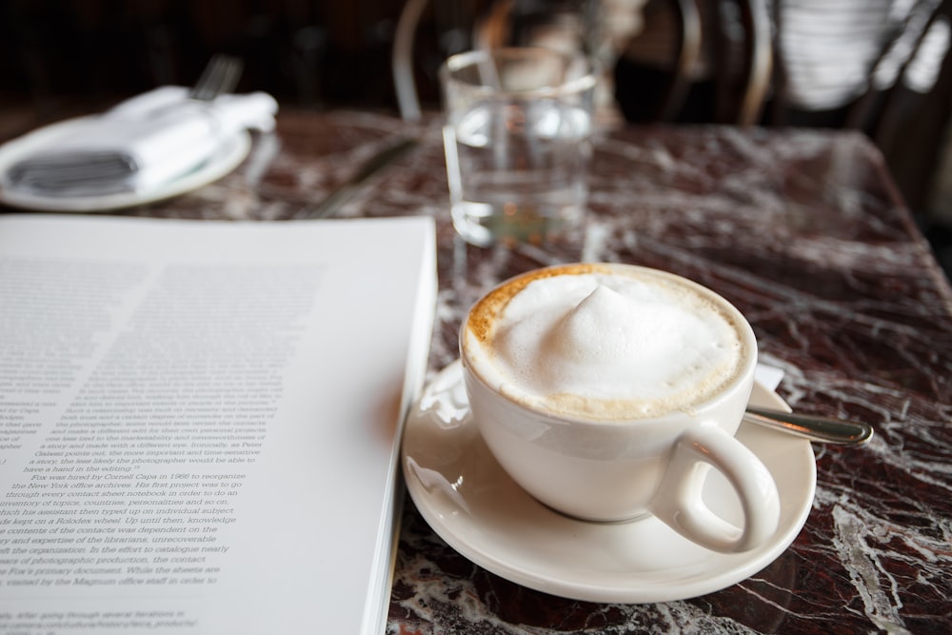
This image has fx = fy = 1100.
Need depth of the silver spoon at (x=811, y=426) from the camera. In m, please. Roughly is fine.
Around 0.39 meters.
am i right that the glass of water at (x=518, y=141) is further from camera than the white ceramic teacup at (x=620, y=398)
Yep.
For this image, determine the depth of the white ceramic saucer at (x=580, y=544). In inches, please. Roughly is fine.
14 inches or so.
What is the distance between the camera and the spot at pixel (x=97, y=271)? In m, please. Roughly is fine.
I'd estimate 0.51 meters.
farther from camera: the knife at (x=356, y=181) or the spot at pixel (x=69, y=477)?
The knife at (x=356, y=181) is deeper.
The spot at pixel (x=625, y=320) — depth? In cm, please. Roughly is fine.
Roughly 36 centimeters from the viewpoint.
